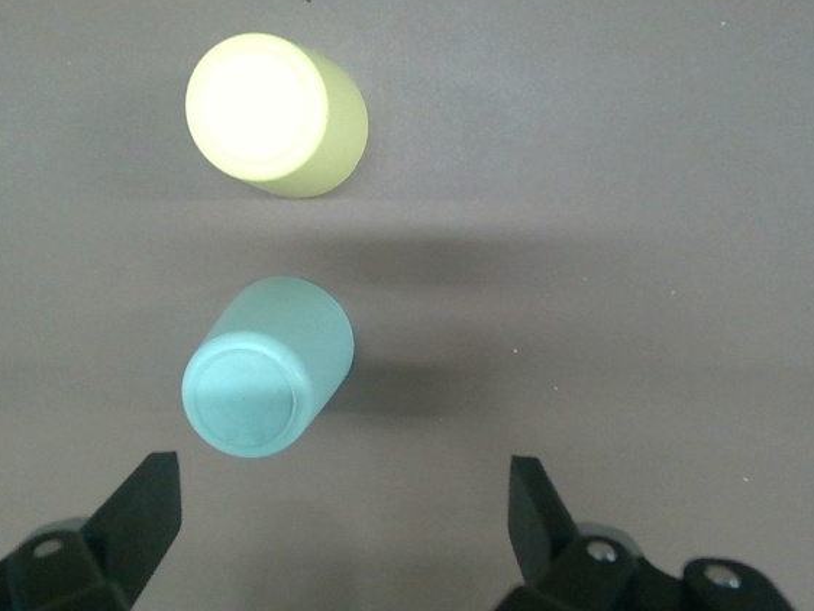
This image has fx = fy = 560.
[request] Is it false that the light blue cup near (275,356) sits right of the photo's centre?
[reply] Yes.
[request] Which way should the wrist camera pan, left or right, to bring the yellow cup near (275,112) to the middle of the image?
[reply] Left.
